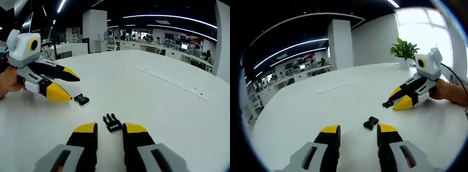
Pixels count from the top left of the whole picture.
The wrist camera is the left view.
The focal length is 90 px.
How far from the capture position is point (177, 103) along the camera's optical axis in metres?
0.171

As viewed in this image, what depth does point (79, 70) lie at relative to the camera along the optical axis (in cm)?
32.9

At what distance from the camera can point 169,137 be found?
104mm

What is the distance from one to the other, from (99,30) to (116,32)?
5.045 ft

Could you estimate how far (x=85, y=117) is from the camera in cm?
13.9

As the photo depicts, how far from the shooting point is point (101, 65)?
37.6 cm

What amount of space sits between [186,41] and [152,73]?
3798 millimetres

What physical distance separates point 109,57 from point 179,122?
0.481 meters

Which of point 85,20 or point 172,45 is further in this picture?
point 85,20

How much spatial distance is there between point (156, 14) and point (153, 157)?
5002 millimetres

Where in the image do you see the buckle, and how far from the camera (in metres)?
[112,122], 0.131 metres

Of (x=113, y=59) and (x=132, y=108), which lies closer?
(x=132, y=108)

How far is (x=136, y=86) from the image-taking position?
23.0 cm

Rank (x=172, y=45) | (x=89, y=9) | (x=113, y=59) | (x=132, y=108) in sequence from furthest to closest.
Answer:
(x=89, y=9)
(x=172, y=45)
(x=113, y=59)
(x=132, y=108)

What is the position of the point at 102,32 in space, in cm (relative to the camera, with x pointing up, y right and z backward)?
(257.5, -59.5, -398.2)

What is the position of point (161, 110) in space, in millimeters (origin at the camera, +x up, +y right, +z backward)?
(-45, 88, -156)

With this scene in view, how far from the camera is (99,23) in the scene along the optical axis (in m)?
3.718

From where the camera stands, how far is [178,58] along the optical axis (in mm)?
1512
